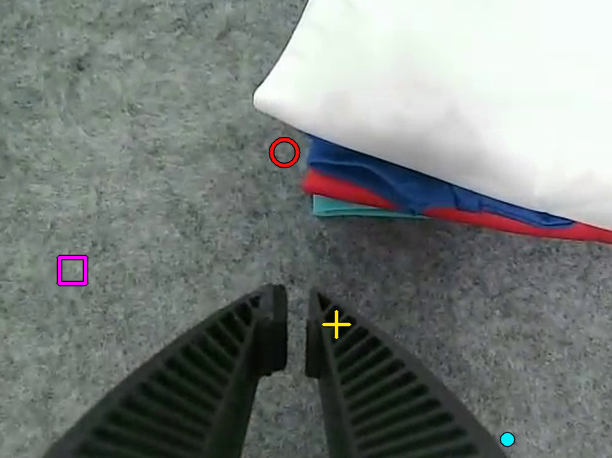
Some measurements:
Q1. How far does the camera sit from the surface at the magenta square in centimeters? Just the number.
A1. 22.7

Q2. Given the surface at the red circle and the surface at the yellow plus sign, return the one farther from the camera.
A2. surface at the red circle

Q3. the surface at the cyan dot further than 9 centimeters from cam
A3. Yes

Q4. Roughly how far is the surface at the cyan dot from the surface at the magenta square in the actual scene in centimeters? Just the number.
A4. 18.0

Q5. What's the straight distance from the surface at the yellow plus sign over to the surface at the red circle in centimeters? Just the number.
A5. 14.3

